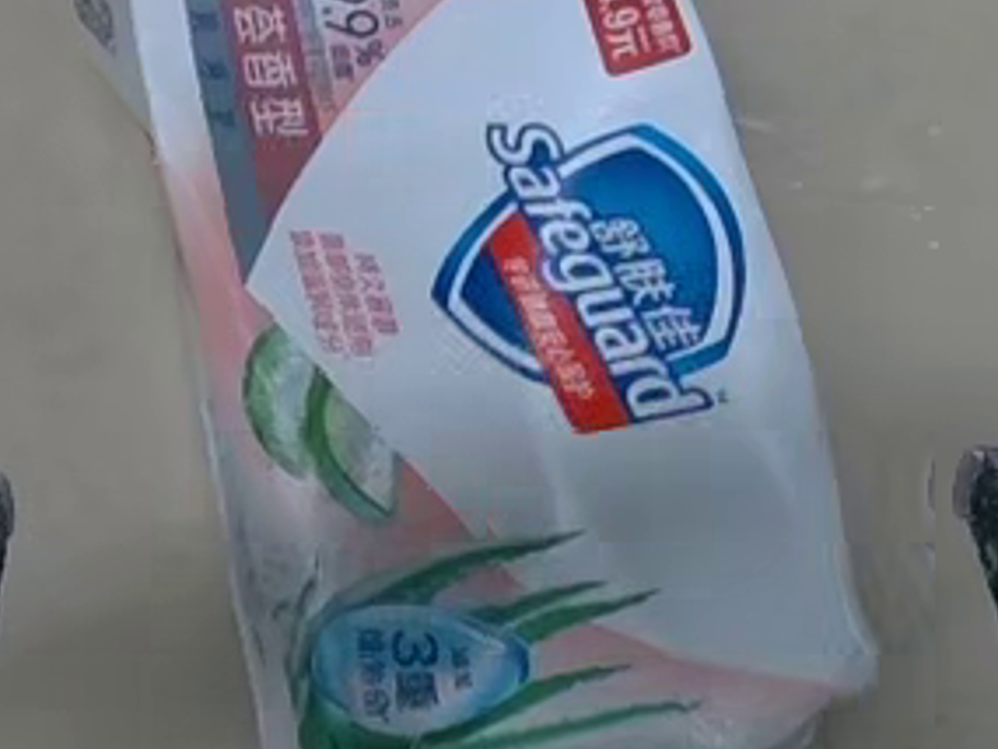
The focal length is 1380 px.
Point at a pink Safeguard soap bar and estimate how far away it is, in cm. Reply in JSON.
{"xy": [551, 603], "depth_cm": 11.6}
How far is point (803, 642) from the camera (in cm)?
11.6
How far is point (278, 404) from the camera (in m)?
0.12
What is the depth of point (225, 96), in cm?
13.8
